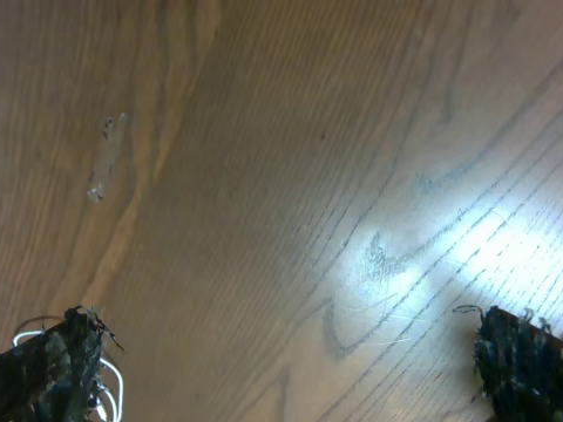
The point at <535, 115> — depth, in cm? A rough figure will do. It's 27 cm away.
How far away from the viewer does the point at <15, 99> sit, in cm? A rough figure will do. Roughly 30 cm.
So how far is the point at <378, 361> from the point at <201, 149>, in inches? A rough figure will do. Looks like 10 in.
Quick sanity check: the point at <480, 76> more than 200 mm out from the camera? yes
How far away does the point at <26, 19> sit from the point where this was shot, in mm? It's 279 mm away.
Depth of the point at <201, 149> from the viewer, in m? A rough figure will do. I'd estimate 0.30 m.
